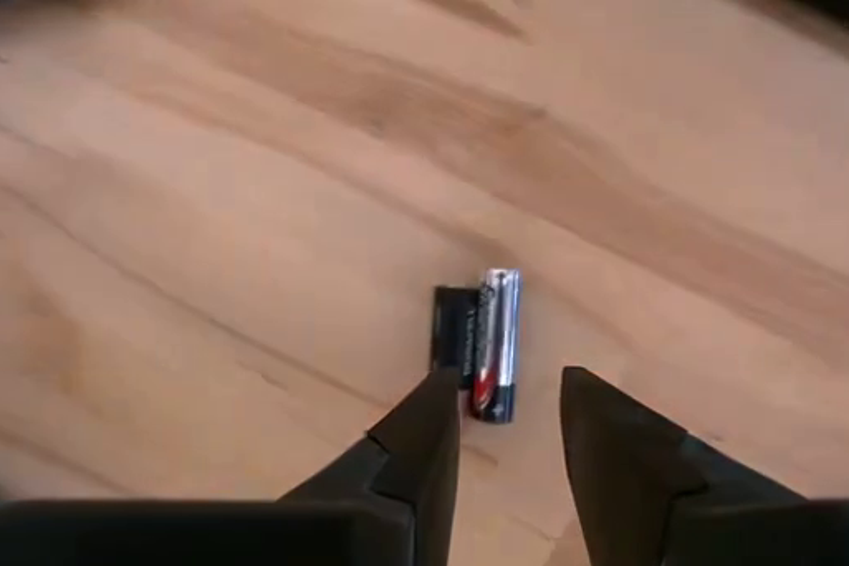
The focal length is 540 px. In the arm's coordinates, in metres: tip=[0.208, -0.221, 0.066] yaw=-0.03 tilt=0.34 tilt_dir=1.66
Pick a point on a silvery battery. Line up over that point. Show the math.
Silvery battery: pixel (495, 346)
Going straight down, the gripper lands at: (497, 358)
Error right in the image ≈ -0.001 m
Error up in the image ≈ 0.004 m
Image right, in the arm's axes = (cos(yaw), sin(yaw)) = (cos(-0.03), sin(-0.03)) = (1.000, -0.030)
Image up, in the arm's axes = (-sin(yaw), cos(yaw)) = (0.030, 1.000)
Move = error right × image right + error up × image up = -0.001 × (1.000, -0.030) + 0.004 × (0.030, 1.000) = (-0.001, 0.004) m
New position = tip + move = (0.208, -0.221) + (-0.001, 0.004) = (0.207, -0.217) m
Length of the move = √((-0.001)² + 0.004²) = 0.004 m
Lined up before the move (within 0.02 m)? 0.004 < 0.02, so yes
